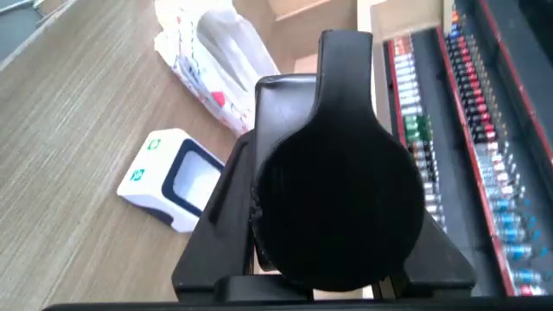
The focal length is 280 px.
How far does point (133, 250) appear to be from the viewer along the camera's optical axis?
1.106 ft

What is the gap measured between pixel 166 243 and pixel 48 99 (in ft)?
0.71

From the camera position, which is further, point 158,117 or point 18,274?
point 158,117

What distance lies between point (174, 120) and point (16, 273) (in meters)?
0.24

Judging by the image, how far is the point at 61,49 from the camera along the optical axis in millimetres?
291

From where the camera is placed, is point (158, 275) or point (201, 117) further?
point (201, 117)

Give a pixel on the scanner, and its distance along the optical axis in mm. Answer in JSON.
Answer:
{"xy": [173, 176], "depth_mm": 329}

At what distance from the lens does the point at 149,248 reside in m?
0.36

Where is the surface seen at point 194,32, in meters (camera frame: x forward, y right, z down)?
(0.384, -0.110, -0.167)

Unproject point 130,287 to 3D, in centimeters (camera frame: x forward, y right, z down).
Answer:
(32.7, -16.9, 15.4)

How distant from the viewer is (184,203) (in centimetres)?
33.7

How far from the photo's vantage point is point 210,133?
48.8 cm

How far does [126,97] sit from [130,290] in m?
0.23

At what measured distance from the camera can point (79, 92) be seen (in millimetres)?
302

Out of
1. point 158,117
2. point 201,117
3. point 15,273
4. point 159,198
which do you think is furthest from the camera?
point 201,117

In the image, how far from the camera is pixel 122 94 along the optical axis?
1.136 feet

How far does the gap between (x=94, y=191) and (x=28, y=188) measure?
0.06 metres

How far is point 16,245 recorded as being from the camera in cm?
24.1
